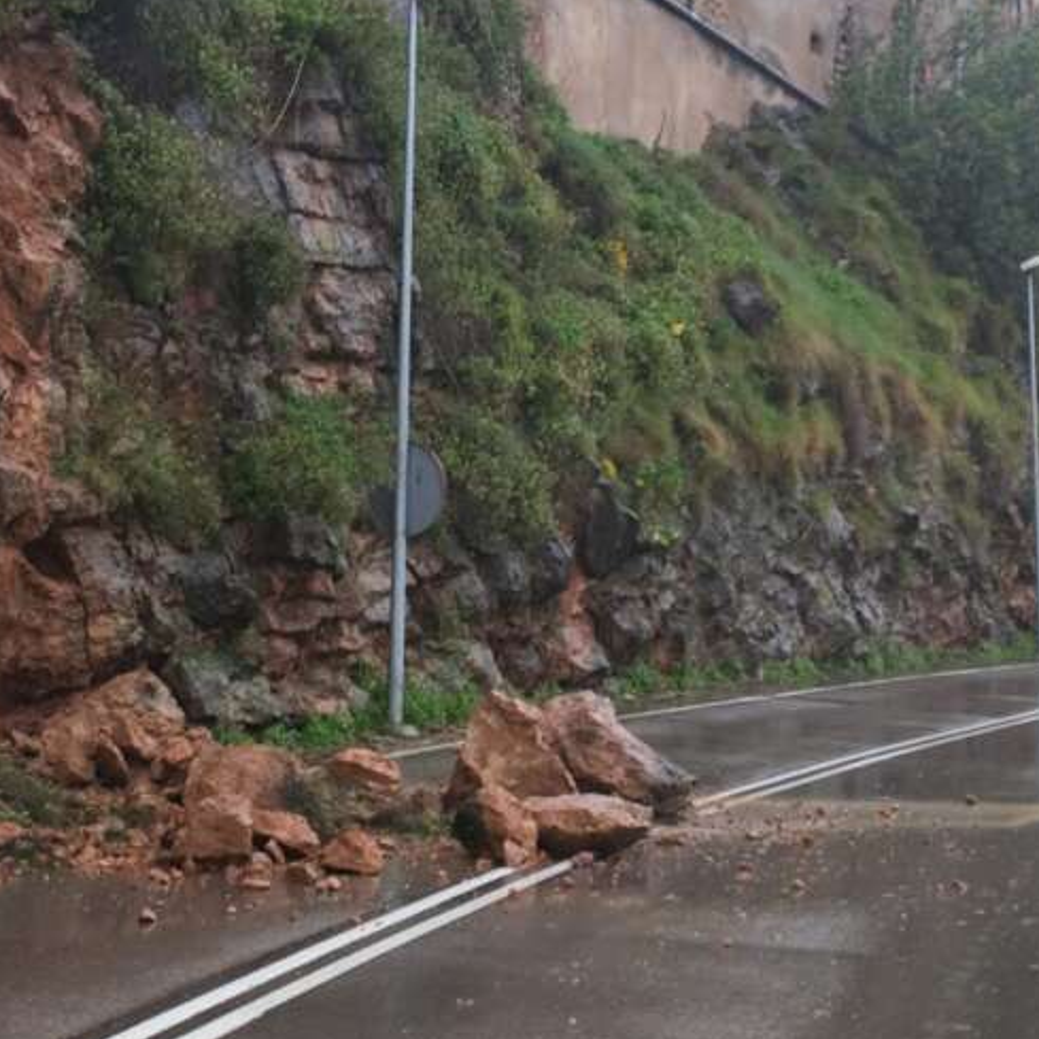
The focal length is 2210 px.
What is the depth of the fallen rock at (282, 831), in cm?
1200.8
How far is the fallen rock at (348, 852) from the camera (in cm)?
1177.3
